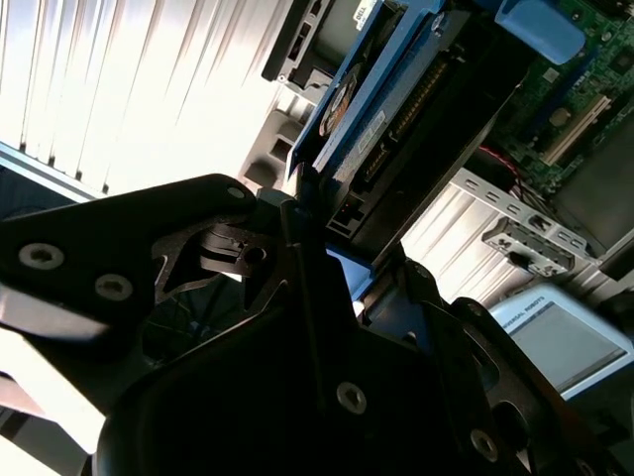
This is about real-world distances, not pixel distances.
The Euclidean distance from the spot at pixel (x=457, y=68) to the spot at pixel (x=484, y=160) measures 0.233 meters.
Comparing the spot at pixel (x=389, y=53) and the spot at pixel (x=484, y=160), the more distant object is the spot at pixel (x=484, y=160).
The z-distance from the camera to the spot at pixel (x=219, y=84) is 0.465 meters.
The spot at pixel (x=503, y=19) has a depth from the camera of 0.095 meters.
